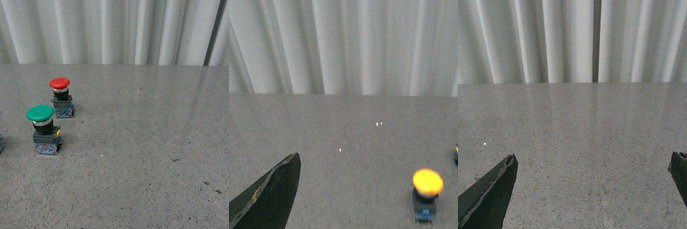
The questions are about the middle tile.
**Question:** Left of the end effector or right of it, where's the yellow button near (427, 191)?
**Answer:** right

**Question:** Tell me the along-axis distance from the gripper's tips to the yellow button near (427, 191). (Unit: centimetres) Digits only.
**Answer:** 8

